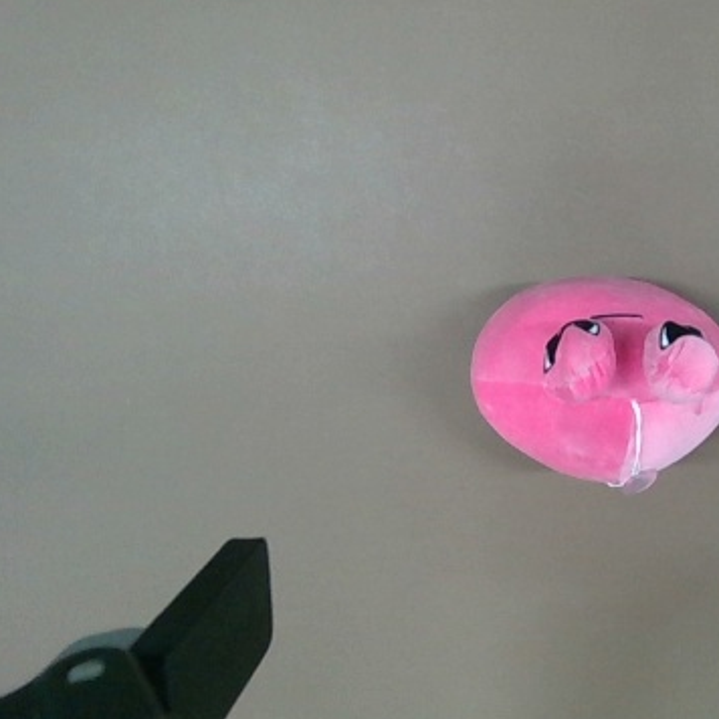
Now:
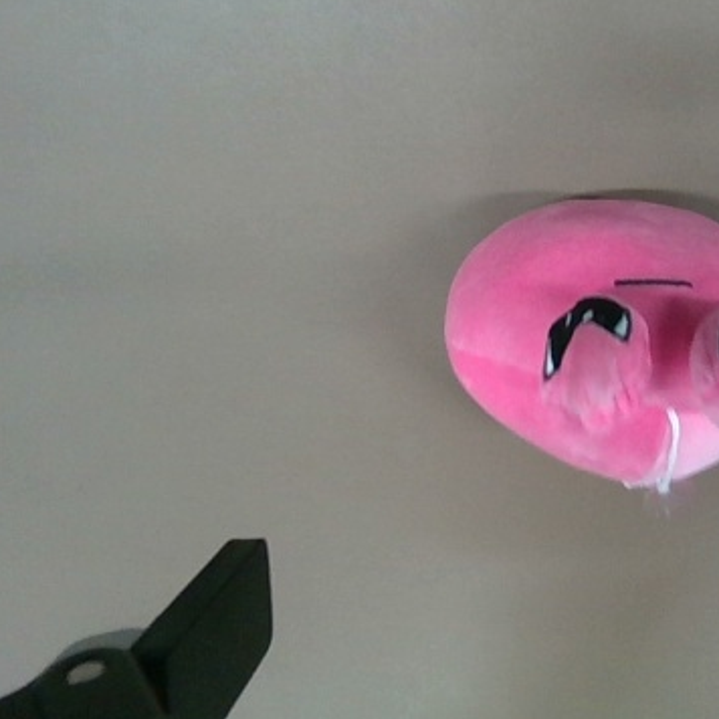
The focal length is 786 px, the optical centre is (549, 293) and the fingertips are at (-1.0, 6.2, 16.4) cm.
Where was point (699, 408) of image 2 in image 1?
[653, 397]
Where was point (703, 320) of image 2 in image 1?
[649, 332]
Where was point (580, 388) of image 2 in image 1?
[567, 365]
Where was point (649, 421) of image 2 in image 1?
[619, 411]
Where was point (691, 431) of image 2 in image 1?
[649, 417]
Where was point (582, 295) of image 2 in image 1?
[567, 322]
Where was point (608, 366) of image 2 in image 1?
[585, 349]
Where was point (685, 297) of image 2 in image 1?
[638, 324]
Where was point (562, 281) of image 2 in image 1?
[554, 319]
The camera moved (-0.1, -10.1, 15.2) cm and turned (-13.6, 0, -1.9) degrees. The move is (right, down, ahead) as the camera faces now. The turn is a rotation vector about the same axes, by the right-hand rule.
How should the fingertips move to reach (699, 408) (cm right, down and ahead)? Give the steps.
Match in image 1: (653, 397)
Lens distortion: small
Corrected for the turn = (653, 397) rotated by (13.6, 0, 1.9) degrees = (652, 213)
Shift in y = 213 - 408 = -195 px
Pixels from centre = 213 - 293 = -80 px
Depth = (focal length * move down - pixels from centre * move ahead) / shift = (786 * (-10.1) - (-80) * 15.2) / (-195) = (-7938.6 - (-1216)) / (-195) = -6722.6 / (-195) = 34.5 cm
Right of the camera = (x - centre x) * depth / focal length = (699 - 549) * 34.5 / 786 = 6.6 cm
Down from the camera = (y - centre y) * depth / focal length = (408 - 293) * 34.5 / 786 = 5.0 cm
Offset = (right, down, depth) - fingertips = (6.6, 5.0, 34.5) - (-1.0, 6.2, 16.4) = (7.6, -1.2, 18.1) cm
Between the fingers? no
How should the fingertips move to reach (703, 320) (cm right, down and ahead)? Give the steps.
Match in image 1: (649, 332)
Lens distortion: small
Corrected for the turn = (649, 332) rotated by (13.6, 0, 1.9) degrees = (652, 147)
Shift in y = 147 - 320 = -173 px
Pixels from centre = 147 - 293 = -146 px
Depth = (focal length * move down - pixels from centre * move ahead) / shift = (786 * (-10.1) - (-146) * 15.2) / (-173) = (-7938.6 - (-2219.2)) / (-173) = -5719.4 / (-173) = 33.1 cm
Right of the camera = (x - centre x) * depth / focal length = (703 - 549) * 33.1 / 786 = 6.5 cm
Down from the camera = (y - centre y) * depth / focal length = (320 - 293) * 33.1 / 786 = 1.1 cm
Offset = (right, down, depth) - fingertips = (6.5, 1.1, 33.1) - (-1.0, 6.2, 16.4) = (7.5, -5.1, 16.7) cm
Between the fingers? no
